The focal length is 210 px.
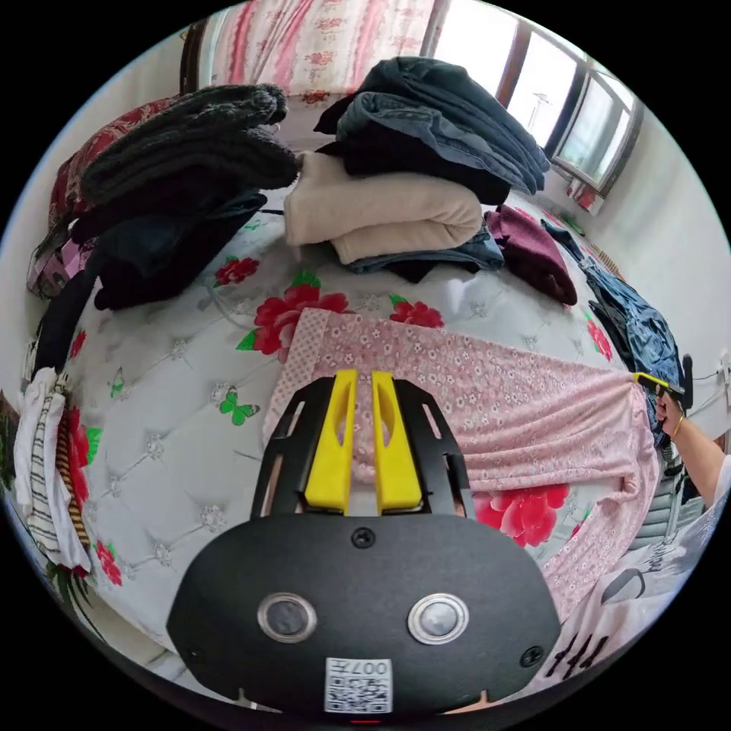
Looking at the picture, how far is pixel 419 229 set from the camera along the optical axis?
277mm

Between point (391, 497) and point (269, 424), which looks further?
point (269, 424)

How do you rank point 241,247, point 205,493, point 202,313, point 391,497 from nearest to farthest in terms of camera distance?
point 391,497 → point 205,493 → point 202,313 → point 241,247

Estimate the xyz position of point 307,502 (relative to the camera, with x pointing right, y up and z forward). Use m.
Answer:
(-0.020, -0.044, 0.062)

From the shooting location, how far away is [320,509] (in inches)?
2.38

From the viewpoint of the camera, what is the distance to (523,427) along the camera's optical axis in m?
0.252

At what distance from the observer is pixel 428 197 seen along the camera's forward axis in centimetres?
22.0

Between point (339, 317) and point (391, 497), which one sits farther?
point (339, 317)

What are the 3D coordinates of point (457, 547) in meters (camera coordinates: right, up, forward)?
(0.024, -0.047, 0.043)

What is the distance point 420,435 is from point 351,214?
26.0 centimetres

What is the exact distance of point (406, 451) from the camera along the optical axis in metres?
0.077

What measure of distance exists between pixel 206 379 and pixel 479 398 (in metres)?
0.359

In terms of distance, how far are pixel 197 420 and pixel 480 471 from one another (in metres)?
0.347

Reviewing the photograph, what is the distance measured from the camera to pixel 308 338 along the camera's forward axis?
0.267 metres

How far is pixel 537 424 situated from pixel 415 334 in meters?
0.233

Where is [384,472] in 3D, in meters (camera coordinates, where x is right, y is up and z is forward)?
(0.006, -0.035, 0.070)

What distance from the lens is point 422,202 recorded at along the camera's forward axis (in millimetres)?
223

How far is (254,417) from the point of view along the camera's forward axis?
0.222 meters

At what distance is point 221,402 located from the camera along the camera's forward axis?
223 millimetres

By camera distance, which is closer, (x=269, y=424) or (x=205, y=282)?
(x=269, y=424)

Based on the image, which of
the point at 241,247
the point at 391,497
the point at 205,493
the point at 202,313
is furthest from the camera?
the point at 241,247

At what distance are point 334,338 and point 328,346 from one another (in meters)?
0.013

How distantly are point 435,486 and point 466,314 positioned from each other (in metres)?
0.328
